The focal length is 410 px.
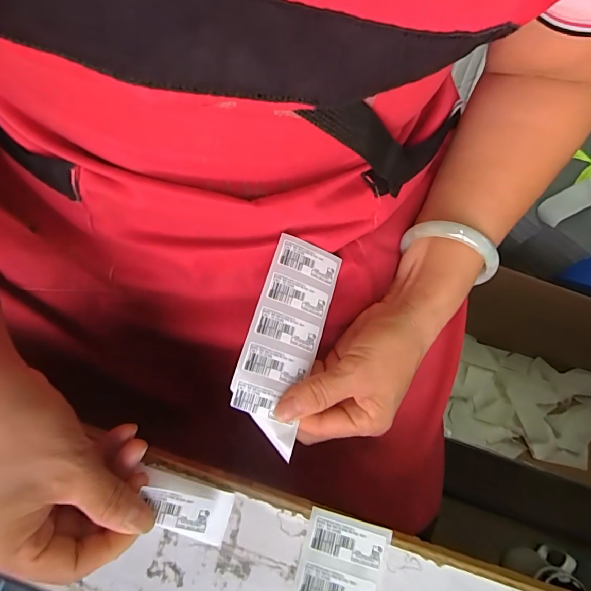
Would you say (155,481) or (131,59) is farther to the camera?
(155,481)

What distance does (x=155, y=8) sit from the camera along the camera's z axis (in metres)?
0.158

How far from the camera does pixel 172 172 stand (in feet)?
0.785

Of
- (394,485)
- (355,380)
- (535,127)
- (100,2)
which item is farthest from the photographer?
(394,485)

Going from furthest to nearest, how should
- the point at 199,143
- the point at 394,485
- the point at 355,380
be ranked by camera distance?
the point at 394,485 → the point at 355,380 → the point at 199,143

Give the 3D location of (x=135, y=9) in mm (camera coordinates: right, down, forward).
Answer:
(-61, -109, 156)

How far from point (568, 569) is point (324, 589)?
0.643 m

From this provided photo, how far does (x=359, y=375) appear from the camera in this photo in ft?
0.844

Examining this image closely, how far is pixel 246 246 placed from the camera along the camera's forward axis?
28.8 centimetres

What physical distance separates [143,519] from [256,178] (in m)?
0.215

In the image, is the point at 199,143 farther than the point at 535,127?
No

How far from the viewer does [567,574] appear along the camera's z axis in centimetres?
64.6

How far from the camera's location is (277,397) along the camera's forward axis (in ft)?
0.887

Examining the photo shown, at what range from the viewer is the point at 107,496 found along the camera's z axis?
22.0 centimetres

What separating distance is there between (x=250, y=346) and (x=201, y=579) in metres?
0.144

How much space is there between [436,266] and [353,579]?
206 millimetres

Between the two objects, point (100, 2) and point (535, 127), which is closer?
point (100, 2)

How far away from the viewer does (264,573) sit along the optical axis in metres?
0.248

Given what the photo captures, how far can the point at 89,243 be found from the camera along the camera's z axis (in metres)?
0.302

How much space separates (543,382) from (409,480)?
31.16 inches

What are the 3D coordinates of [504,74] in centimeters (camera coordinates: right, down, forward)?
(15.4, -16.2, 30.0)

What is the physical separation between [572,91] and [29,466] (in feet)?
1.289

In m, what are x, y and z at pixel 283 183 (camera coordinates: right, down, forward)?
(-0.008, -0.075, 0.270)
